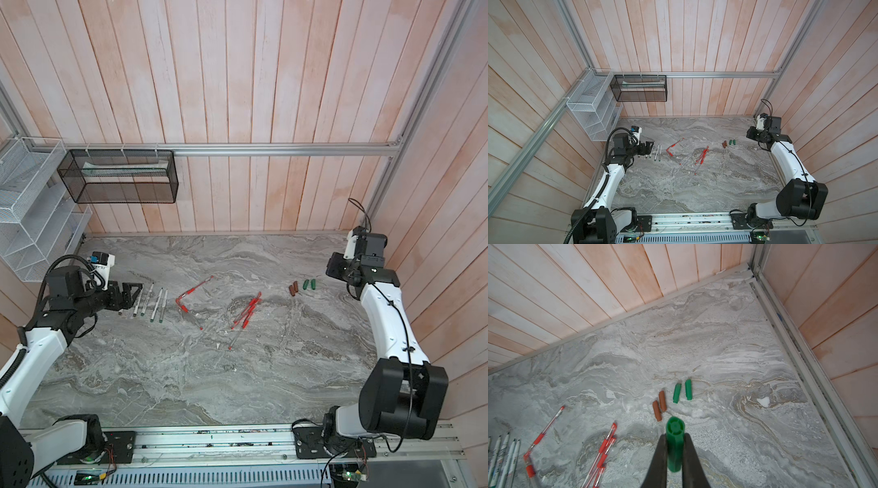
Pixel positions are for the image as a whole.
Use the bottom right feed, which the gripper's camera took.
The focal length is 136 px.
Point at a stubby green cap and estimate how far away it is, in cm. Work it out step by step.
Position in the image: (674, 429)
Opposite edges: (672, 472), (676, 417)
Size in pixels = √((676 - 672)² + (472 - 417)²) = 55 px
Physical size ≈ 3.6 cm
Distance = focal length · physical size / size in pixels = 136 · 3.6 / 55 = 8.9 cm
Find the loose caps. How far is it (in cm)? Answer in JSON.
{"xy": [676, 394], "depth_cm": 30.5}
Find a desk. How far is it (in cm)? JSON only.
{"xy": [730, 345], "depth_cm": 31.3}
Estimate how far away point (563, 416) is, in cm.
38.6
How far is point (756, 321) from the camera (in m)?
0.312
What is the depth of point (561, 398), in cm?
40.9
